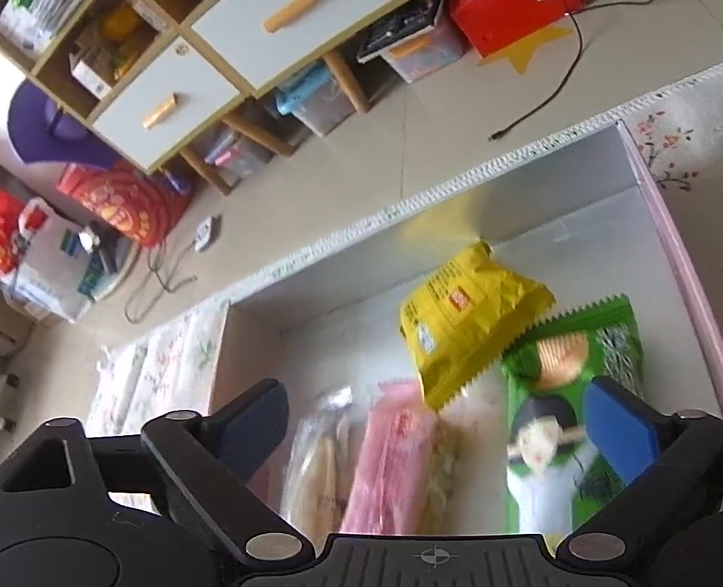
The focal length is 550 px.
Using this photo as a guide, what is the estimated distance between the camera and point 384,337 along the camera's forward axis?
0.30 metres

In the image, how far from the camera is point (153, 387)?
0.45 meters

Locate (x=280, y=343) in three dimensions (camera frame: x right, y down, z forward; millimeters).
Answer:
(-52, 32, 352)

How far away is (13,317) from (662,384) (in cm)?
254.9

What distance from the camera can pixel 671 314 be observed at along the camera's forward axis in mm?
205

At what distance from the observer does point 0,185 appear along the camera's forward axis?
5.401ft

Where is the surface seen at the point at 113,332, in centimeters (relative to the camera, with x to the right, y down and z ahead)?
(-72.1, 12.2, 148.6)

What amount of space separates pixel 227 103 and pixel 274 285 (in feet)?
2.93

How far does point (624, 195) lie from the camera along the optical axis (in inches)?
9.65

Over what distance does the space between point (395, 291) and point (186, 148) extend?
108.5 centimetres

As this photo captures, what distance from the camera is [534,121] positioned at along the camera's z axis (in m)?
0.79

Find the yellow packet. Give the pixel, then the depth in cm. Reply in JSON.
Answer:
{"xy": [466, 327], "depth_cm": 21.6}

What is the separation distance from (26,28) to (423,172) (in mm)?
933

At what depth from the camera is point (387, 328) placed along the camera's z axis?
0.30m

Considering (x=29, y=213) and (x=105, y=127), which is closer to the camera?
(x=105, y=127)

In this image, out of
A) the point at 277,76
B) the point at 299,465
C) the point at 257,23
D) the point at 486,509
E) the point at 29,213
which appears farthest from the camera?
the point at 29,213

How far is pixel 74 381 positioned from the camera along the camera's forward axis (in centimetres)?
155.5

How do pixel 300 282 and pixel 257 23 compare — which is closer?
pixel 300 282
